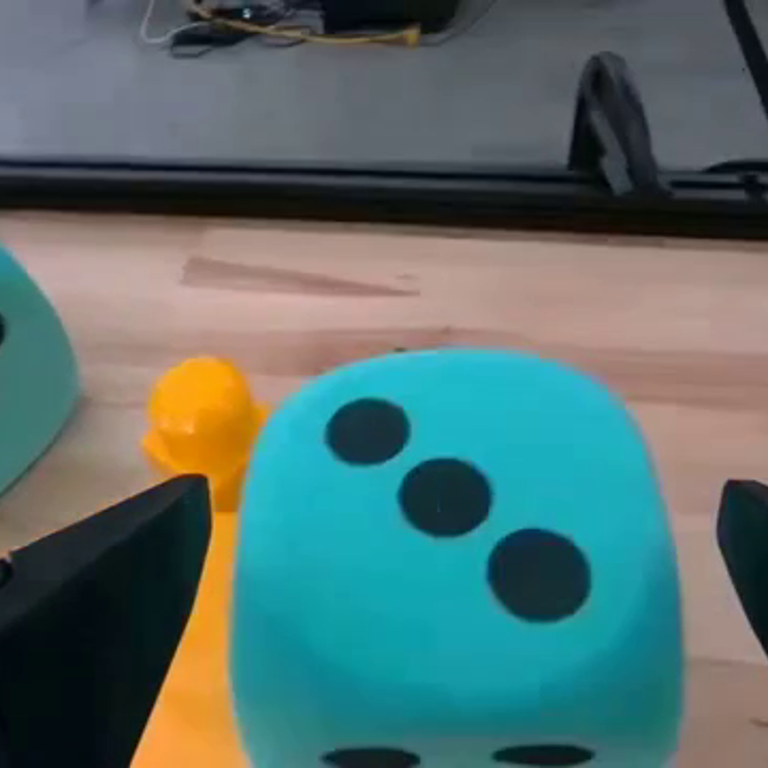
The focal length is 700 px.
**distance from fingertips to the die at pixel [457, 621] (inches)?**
0.7in

